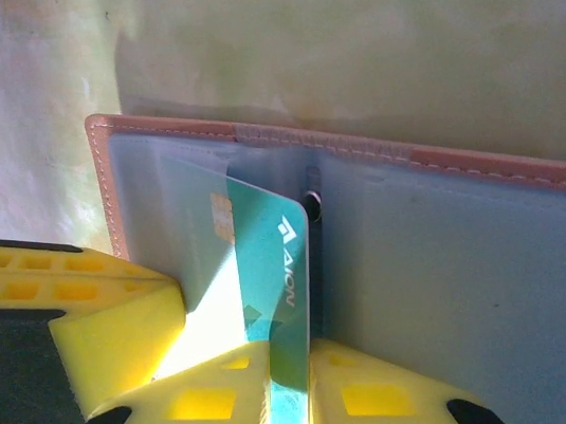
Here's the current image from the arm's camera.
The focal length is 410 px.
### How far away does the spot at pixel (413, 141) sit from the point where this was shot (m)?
0.073 m.

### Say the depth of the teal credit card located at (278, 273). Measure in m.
0.086 m.

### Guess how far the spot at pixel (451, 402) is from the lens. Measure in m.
0.064 m.

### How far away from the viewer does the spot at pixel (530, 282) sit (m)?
0.065 m.

